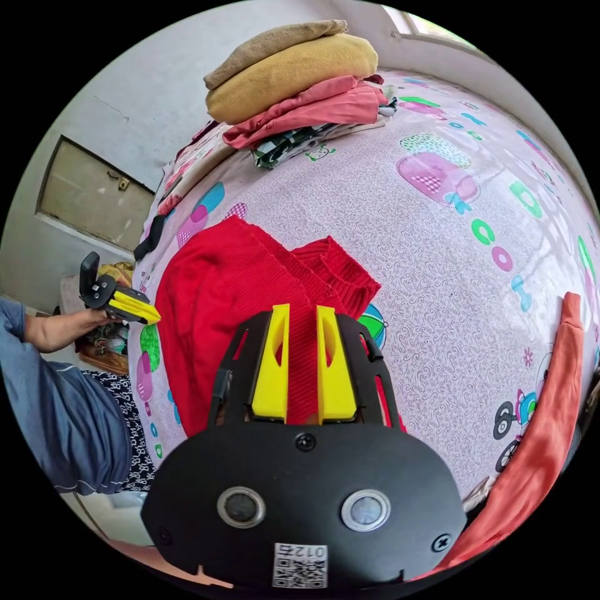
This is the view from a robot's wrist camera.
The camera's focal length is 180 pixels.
(1) Give the depth of the point at [428, 435] relative to the camera. (Unit: metres) Tell me briefly.
Solution: That's 0.151 m.
(2) Estimate how far from the lens the point at [372, 252] is. (Unit: metres) Tell me briefly.
Solution: Depth: 0.244 m.
(3) Estimate, in the real 3D scene, the distance from the point at [417, 269] to the point at [227, 182]. (Unit: metres) Tell me briefly.
Solution: I get 0.634 m.
(4) How far back is the point at [227, 182] relative to the point at [417, 269], as seen by the camera? (Unit: metres) Tell me briefly.
Solution: Roughly 0.279 m.
(5) camera to the point at [144, 289] distance pls
(Unit: metres) Tell me briefly.
Solution: I'd estimate 0.516 m.
(6) Does the point at [192, 168] or the point at [172, 409] sit farther from the camera? Tell me briefly.
Solution: The point at [192, 168] is more distant.
